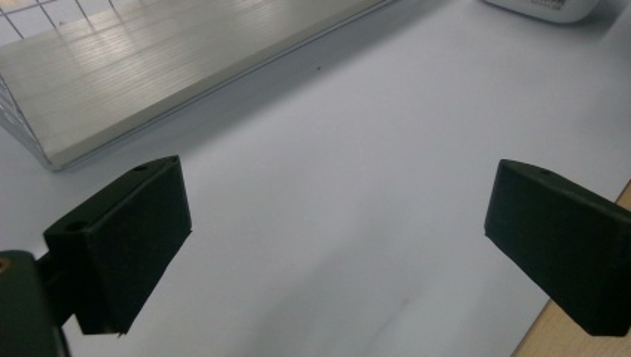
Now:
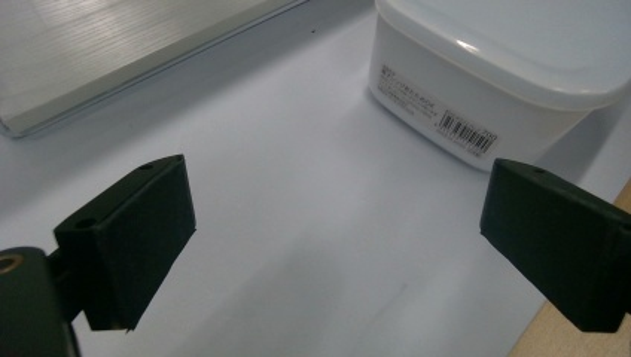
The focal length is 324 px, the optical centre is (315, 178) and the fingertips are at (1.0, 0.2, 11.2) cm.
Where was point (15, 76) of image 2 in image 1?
[58, 117]
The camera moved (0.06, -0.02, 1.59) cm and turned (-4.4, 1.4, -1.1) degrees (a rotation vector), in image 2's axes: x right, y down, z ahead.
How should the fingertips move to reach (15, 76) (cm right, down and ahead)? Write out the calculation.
Same point in image 1: (58, 117)
Lens distortion: small
Without the rotation = (58, 117) rotated by (4.4, -1.4, 1.1) degrees = (41, 84)
Disparity in x = 41 − 15 = 26 px
Pixels from centre = 41 − 315 = -274 px
Depth = (focal length × move right − pixels from centre × move ahead) / disparity = (324 × 0.06 − (-274) × 1.59) / 26 = (19.44 − (-435.66)) / 26 = 455.1 / 26 = 17.5 cm
Right of the camera = (x − centre x) × depth / focal length = (15 − 315) × 17.5 / 324 = -16.2 cm
Down from the camera = (y − centre y) × depth / focal length = (76 − 178) × 17.5 / 324 = -5.5 cm
Offset = (right, down, depth) − fingertips = (-16.2, -5.5, 17.5) − (1.0, 0.2, 11.2) = (-17.2, -5.7, 6.3) cm
Between the fingers? no
